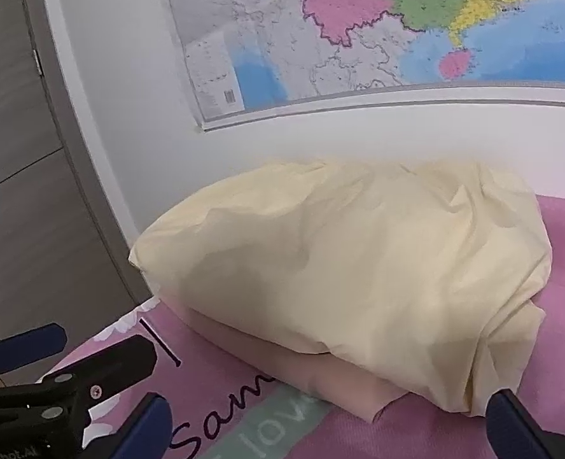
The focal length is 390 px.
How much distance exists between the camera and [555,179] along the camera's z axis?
0.296 m

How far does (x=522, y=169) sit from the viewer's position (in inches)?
12.61

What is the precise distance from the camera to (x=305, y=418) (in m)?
0.254

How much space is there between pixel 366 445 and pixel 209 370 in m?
0.166

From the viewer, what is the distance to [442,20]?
31.6cm

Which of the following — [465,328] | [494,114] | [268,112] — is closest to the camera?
[465,328]

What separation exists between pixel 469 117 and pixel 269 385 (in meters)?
0.310

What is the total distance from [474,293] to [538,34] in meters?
0.236

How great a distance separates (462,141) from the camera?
14.22 inches

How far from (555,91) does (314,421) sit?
13.22 inches

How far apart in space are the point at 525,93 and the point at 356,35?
0.194 metres

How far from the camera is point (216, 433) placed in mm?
264

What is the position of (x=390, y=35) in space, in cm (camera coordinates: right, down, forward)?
(10.7, -20.8, 36.8)

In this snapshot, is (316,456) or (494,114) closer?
(316,456)

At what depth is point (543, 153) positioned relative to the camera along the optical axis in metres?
0.298

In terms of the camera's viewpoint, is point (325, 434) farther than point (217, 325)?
No

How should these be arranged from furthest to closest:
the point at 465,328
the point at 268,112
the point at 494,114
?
the point at 268,112, the point at 494,114, the point at 465,328

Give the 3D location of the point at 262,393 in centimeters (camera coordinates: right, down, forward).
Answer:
(-1.8, 12.8, 29.1)

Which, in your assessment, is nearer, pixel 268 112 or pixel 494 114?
pixel 494 114

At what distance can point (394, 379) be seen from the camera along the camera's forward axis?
0.215m

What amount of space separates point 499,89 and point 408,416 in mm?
293

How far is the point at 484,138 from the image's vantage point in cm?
34.1

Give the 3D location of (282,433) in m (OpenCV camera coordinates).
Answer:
(-0.003, 0.141, 0.247)
